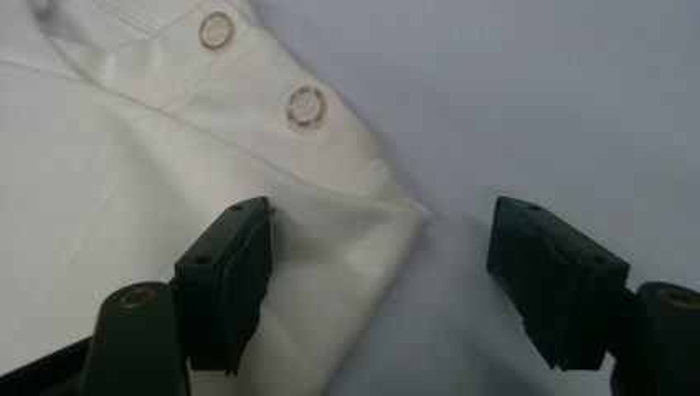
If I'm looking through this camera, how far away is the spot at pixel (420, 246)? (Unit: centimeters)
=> Roughly 10.6 cm from the viewpoint.
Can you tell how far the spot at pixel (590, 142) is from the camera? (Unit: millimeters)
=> Depth: 115 mm.
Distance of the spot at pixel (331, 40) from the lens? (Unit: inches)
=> Roughly 5.1 in from the viewpoint.
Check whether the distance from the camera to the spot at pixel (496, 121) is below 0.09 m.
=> no
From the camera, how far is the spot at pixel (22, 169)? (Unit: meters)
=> Approximately 0.094 m.
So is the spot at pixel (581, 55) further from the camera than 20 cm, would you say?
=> no
